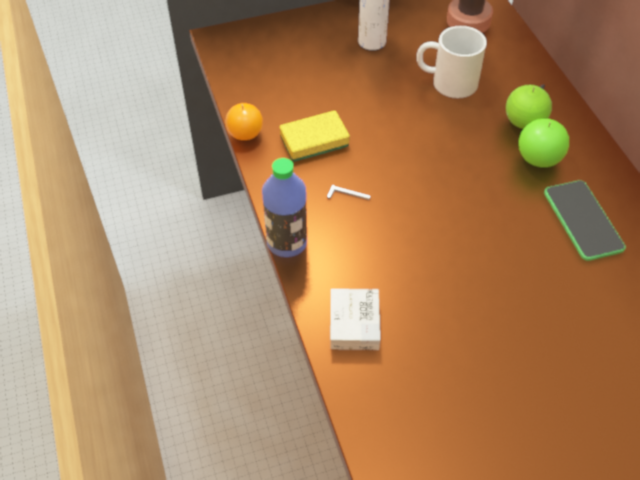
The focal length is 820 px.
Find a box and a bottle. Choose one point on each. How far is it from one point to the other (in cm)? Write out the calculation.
Box: pixel (355, 319), depth ≈ 118.7 cm
Bottle: pixel (285, 210), depth ≈ 119.9 cm
Difference across the image ≈ 18.8 cm
Depth difference = 119.9 − 118.7 = 1.2 cm
Straight-line distance = √(difference across the image² + depth difference²) = √(18.8² + 1.2²) = 18.8 cm
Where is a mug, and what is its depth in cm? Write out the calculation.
Position in the image: (453, 67)
Opposite edges: (442, 93), (456, 26)
Apparent size = √((456 − 442)² + (93 − 26)²) = 68 px
True size ≈ 12.1 cm
Depth = focal length × true size / apparent size = 820 × 12.1 / 68 = 145.9 cm
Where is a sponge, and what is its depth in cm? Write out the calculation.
Position in the image: (314, 136)
Opposite edges: (284, 144), (344, 127)
Apparent size = √((344 − 284)² + (144 − 127)²) = 62 px
True size ≈ 10.9 cm
Depth = focal length × true size / apparent size = 820 × 10.9 / 62 = 144.2 cm
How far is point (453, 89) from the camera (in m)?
1.496
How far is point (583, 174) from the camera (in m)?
1.393
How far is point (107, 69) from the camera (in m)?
2.761
